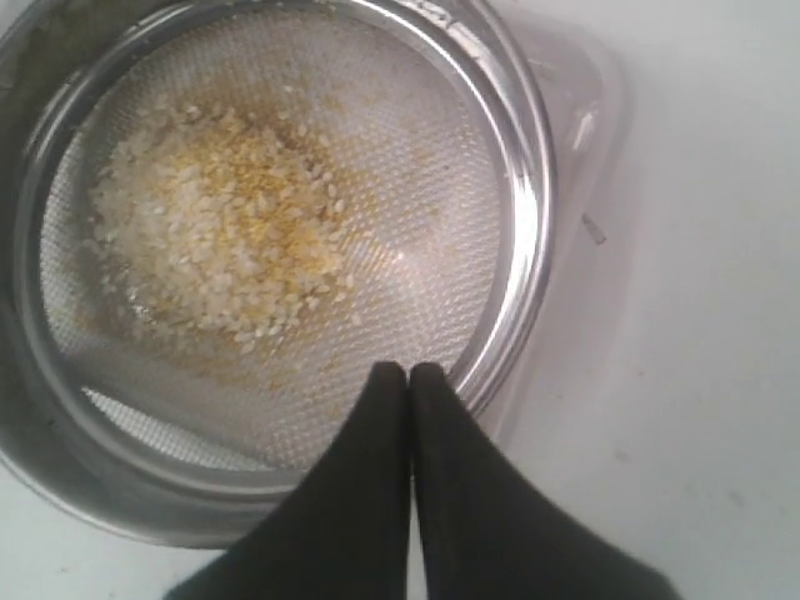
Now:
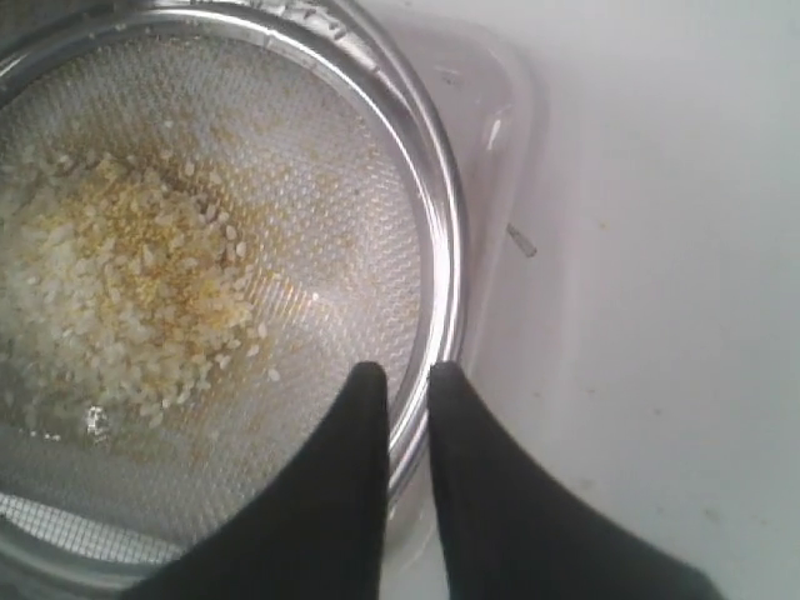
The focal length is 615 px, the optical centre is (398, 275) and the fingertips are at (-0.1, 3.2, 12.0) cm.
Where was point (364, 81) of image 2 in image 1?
[468, 67]
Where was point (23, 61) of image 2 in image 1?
[169, 19]
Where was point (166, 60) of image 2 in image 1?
[292, 32]
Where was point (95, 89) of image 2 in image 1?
[226, 51]
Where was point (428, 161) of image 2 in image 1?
[519, 144]
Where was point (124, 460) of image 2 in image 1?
[212, 379]
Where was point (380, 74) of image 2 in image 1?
[481, 62]
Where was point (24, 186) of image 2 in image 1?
[155, 129]
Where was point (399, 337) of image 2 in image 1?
[472, 301]
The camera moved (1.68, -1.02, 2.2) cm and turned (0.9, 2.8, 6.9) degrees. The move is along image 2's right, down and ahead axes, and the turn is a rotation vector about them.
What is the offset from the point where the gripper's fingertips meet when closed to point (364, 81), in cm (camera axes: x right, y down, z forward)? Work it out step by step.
Match in image 1: (468, 67)
Lens distortion: small
With the camera's turn undone = (468, 67) rotated by (-0.9, -2.8, -6.9) degrees = (413, 73)
Disparity in x = 413 - 364 = 49 px
Pixels from centre = 413 - 398 = 15 px
Depth = (focal length * move right - pixels from centre * move ahead) / disparity = (615 * 1.68 - 15 * 2.2) / 49 = (1033.2 - 33) / 49 = 1000.2 / 49 = 20.4 cm
Right of the camera = (x - centre x) * depth / focal length = (364 - 398) * 20.4 / 615 = -1.1 cm
Down from the camera = (y - centre y) * depth / focal length = (81 - 275) * 20.4 / 615 = -6.4 cm
Offset = (right, down, depth) - fingertips = (-1.1, -6.4, 20.4) - (-0.1, 3.2, 12.0) = (-1.0, -9.6, 8.4) cm
Would the fingertips close on that exact spot? no
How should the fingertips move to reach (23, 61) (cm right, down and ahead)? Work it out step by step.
Match in image 1: (169, 19)
Lens distortion: small
With the camera's turn undone = (169, 19) rotated by (-0.9, -2.8, -6.9) degrees = (106, 57)
Disparity in x = 106 - 23 = 83 px
Pixels from centre = 106 - 398 = -292 px
Depth = (focal length * move right - pixels from centre * move ahead) / disparity = (615 * 1.68 - (-292) * 2.2) / 83 = (1033.2 - (-642.4)) / 83 = 1675.6 / 83 = 20.2 cm
Right of the camera ≈ -12.2 cm
Down from the camera ≈ -6.9 cm
Offset = (right, down, depth) - fingertips = (-12.2, -6.9, 20.2) - (-0.1, 3.2, 12.0) = (-12.1, -10.1, 8.2) cm
Would the fingertips close on that exact spot? no
